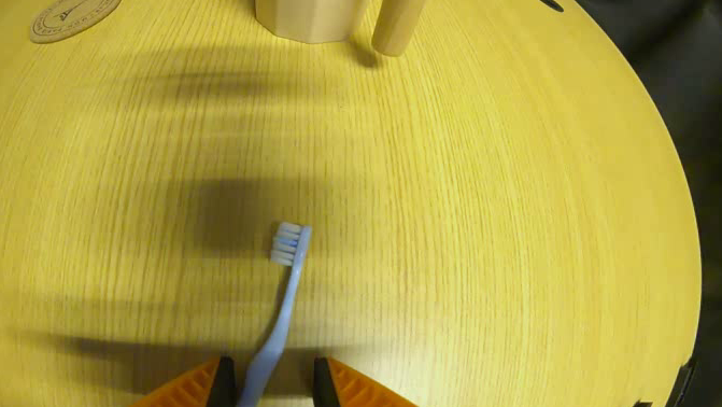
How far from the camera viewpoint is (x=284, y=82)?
0.615 ft

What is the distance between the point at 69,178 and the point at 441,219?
202 mm

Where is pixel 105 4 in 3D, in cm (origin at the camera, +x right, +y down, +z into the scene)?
(-19.6, -19.9, 18.5)

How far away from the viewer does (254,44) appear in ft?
0.64

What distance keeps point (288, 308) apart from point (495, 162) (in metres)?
0.15

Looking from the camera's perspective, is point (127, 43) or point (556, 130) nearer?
point (127, 43)

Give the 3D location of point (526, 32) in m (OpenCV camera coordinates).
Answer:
(0.183, -0.192, 0.285)

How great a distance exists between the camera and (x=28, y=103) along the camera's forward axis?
0.464 ft

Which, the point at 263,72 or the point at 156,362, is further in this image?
the point at 263,72

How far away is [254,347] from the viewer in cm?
13.5

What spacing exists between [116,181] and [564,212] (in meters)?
0.27

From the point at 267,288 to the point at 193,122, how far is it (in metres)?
0.11

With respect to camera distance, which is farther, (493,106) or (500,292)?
(493,106)

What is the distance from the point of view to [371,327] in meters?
0.15

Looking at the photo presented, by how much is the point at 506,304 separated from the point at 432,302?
1.86 inches

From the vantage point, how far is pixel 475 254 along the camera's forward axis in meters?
0.18

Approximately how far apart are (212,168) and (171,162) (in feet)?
0.07

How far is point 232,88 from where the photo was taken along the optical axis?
17.8cm

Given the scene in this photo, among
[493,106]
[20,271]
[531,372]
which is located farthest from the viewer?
[493,106]

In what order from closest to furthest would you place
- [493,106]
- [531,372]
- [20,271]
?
[20,271], [531,372], [493,106]

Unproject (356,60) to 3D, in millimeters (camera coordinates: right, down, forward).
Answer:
(2, -103, 206)

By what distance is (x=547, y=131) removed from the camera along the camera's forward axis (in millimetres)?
228

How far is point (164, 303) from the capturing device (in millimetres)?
130
